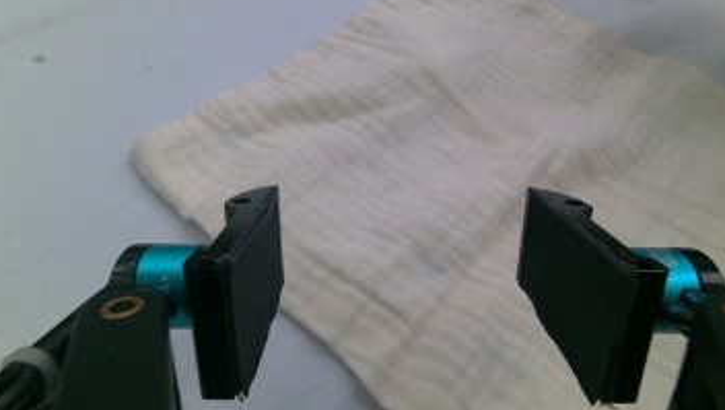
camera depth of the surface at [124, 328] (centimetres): 6.2
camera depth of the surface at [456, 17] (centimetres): 30.5
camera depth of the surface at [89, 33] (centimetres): 25.5
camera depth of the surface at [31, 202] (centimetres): 19.0
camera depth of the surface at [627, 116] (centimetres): 26.6
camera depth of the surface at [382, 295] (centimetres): 18.3
